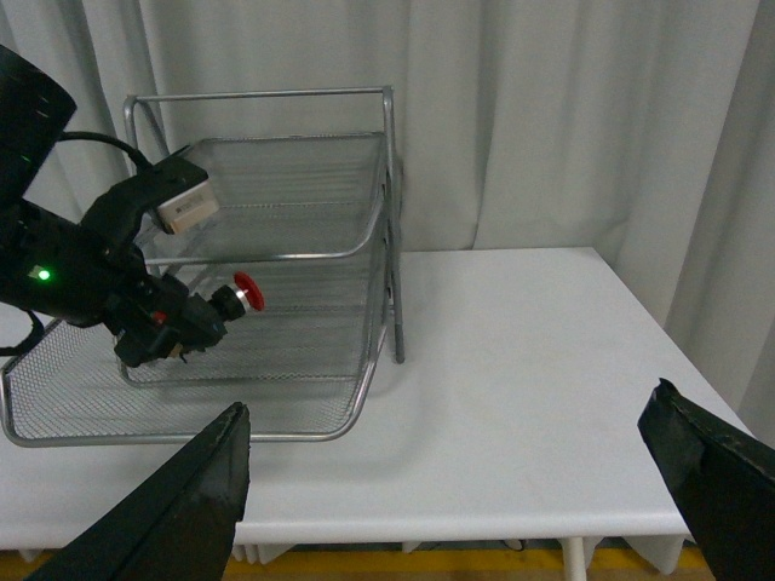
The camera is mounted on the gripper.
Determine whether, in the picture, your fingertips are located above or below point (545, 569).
above

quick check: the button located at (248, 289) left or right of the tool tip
left

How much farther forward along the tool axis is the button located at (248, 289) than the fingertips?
approximately 264 millimeters

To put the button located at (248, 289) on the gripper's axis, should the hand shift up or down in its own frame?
down

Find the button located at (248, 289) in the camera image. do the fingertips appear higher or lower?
lower

